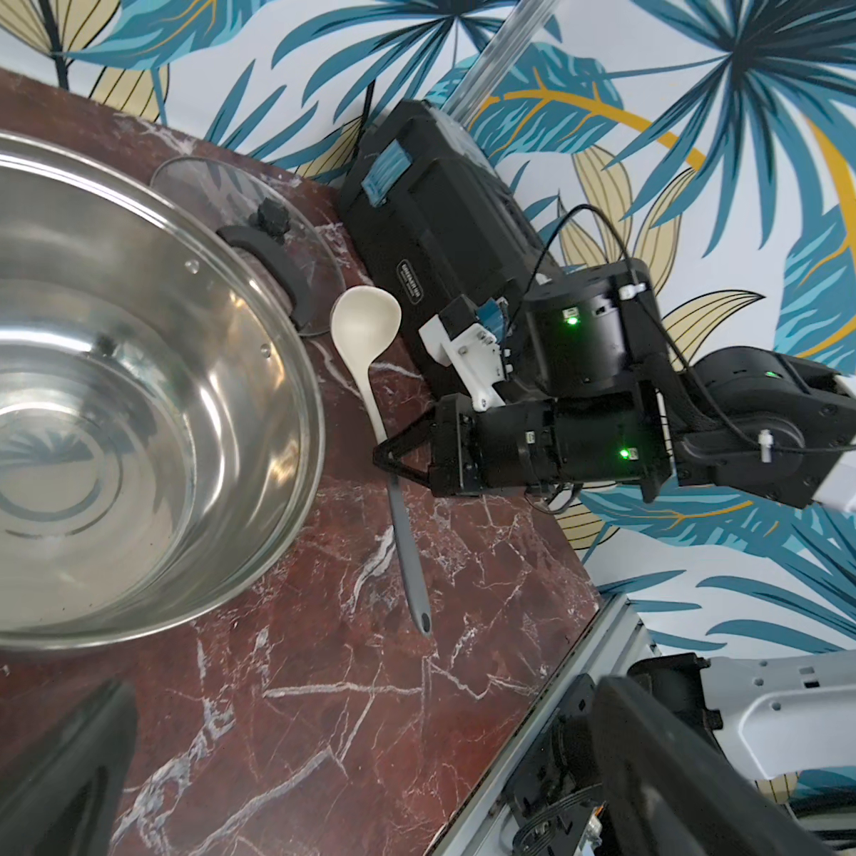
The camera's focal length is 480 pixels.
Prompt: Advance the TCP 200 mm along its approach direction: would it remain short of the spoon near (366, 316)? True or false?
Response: True.

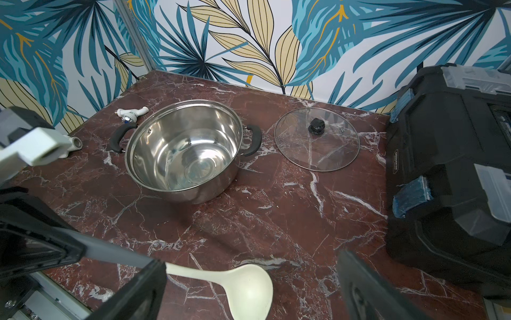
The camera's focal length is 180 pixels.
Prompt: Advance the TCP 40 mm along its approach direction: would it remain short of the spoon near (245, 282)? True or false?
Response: True.

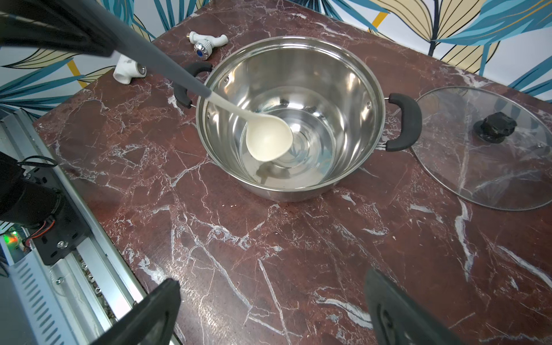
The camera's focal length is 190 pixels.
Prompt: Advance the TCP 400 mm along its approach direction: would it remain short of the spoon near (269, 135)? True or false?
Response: False.

